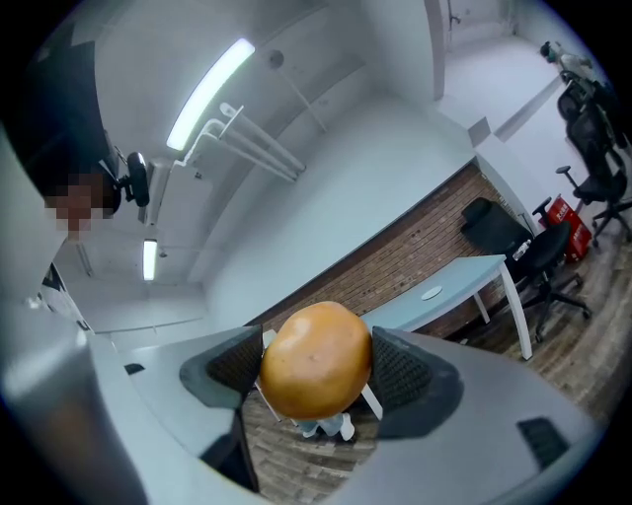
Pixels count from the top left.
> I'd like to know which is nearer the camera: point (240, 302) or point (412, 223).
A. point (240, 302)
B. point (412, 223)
B
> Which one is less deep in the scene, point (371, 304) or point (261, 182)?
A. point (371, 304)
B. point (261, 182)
A
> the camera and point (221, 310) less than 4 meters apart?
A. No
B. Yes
B
